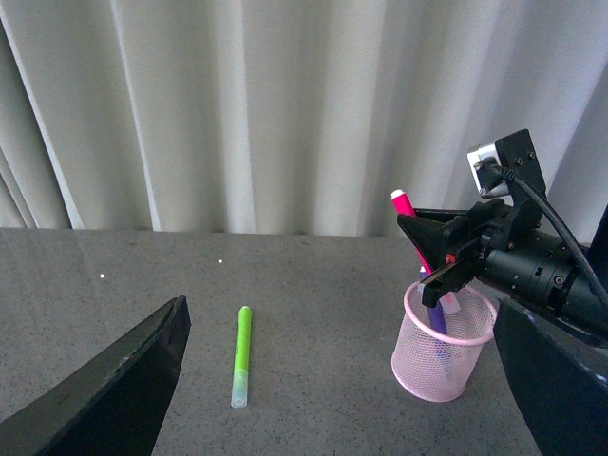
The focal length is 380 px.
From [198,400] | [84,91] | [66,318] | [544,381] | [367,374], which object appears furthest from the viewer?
[84,91]

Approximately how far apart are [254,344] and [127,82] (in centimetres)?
38.0

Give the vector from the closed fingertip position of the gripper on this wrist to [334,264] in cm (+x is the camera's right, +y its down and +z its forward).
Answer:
(3.9, 2.7, 48.8)

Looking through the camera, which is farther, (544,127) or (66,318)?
(544,127)

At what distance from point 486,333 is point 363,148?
0.326 meters

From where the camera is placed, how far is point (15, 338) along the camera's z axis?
17.38 inches

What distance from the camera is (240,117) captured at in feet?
1.749

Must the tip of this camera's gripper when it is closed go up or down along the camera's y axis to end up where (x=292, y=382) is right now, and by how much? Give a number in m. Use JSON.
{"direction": "down", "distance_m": 0.138}

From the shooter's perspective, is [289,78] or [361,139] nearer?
[289,78]

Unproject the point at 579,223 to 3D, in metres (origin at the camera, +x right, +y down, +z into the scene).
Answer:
(0.493, -0.018, 0.673)

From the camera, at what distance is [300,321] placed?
0.482 metres

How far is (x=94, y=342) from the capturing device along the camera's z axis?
43.9 centimetres

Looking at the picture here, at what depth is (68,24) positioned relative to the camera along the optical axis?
1.583ft

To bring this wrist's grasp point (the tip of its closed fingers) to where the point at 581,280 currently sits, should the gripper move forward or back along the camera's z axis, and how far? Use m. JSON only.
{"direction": "forward", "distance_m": 0.129}

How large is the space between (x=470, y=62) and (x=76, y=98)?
1.790ft

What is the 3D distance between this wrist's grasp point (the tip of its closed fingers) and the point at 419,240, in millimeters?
215

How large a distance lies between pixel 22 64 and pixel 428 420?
63.0 cm

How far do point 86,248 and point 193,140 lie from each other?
0.243 m

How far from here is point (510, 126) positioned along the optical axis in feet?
1.931

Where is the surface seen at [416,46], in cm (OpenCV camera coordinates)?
(15.7, -26.2, 52.6)

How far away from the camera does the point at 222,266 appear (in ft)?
1.885

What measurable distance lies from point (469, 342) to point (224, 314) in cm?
29.1

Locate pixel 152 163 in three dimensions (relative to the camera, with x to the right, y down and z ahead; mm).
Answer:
(-229, -106, 571)

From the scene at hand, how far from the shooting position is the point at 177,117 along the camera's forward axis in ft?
1.811

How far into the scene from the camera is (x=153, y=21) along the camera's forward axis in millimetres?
472

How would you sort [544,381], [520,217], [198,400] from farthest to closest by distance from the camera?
[198,400] > [520,217] > [544,381]

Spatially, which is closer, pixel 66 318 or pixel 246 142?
pixel 66 318
